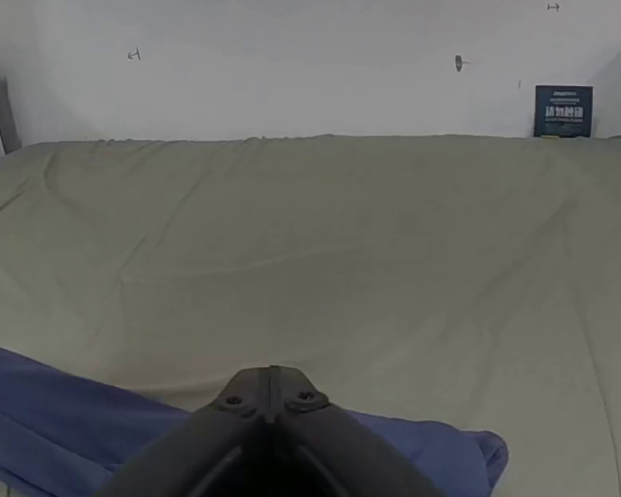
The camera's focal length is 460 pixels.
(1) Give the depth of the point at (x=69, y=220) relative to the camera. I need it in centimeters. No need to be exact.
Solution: 80 centimeters
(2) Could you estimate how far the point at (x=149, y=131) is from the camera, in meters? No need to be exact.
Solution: 1.41 meters
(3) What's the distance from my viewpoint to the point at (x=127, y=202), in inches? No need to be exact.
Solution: 34 inches
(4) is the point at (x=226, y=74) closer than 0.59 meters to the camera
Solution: no
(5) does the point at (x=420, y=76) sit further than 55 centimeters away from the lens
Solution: yes
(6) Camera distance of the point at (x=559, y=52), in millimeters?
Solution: 1062 millimeters
